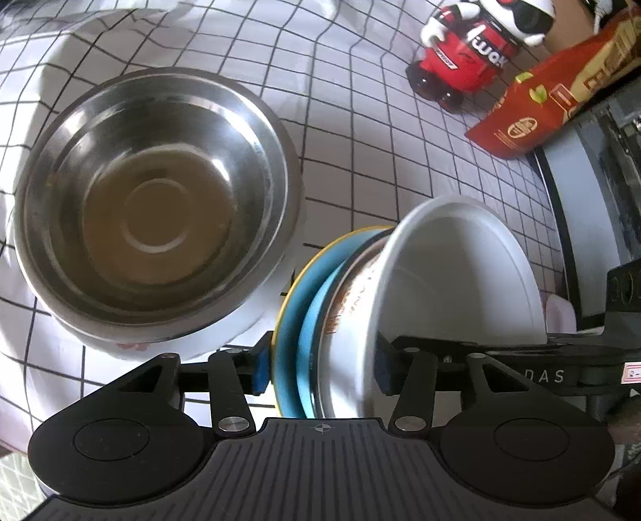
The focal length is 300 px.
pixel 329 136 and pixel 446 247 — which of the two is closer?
pixel 446 247

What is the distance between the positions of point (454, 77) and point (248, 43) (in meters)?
0.253

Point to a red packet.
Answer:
[560, 91]

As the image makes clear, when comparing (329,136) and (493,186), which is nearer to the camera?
(329,136)

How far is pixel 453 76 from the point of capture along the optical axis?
0.959ft

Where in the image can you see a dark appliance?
(600, 180)

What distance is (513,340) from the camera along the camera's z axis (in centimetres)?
14.8

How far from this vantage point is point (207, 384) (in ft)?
0.276

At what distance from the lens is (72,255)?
0.444 ft

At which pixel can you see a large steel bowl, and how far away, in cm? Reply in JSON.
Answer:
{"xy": [156, 209], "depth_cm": 17.9}

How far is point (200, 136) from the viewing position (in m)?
0.187

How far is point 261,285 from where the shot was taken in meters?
0.143

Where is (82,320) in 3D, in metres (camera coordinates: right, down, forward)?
(-0.112, 0.026, 0.102)

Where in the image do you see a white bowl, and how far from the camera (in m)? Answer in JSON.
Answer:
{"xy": [461, 281], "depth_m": 0.166}

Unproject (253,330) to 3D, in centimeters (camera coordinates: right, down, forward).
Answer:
(-4.8, 4.4, 19.3)

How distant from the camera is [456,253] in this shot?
158 mm

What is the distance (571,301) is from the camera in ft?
1.121

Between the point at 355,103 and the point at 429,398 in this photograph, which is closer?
the point at 429,398

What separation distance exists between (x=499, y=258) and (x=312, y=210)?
0.475ft

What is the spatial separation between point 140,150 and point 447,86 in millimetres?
371

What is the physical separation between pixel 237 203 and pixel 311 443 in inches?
6.85
